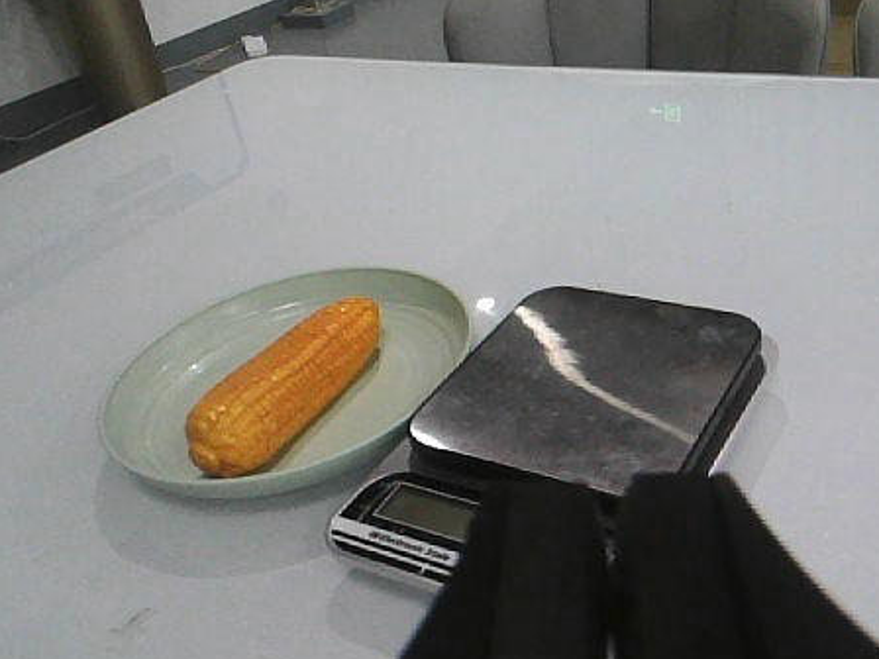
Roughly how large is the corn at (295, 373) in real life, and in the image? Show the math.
True span ≈ 12.9 cm
Edge pixels: (198, 464), (373, 301)
Span in pixels = sqrt((373 - 198)^2 + (464 - 301)^2) = 239 px
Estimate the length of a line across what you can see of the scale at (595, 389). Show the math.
True span ≈ 22.4 cm
Edge pixels: (327, 541), (743, 316)
Span in pixels = sqrt((743 - 327)^2 + (541 - 316)^2) = 473 px
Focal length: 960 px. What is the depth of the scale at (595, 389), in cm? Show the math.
Depth = focal length * true span / span in pixels = 960 * 22.4 / 473 = 45.5 cm
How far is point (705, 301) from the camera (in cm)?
57.6
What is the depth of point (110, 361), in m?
0.604
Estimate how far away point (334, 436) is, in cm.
49.5
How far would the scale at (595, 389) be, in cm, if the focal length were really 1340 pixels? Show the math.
Depth = focal length * true span / span in pixels = 1340 * 22.4 / 473 = 63.5 cm
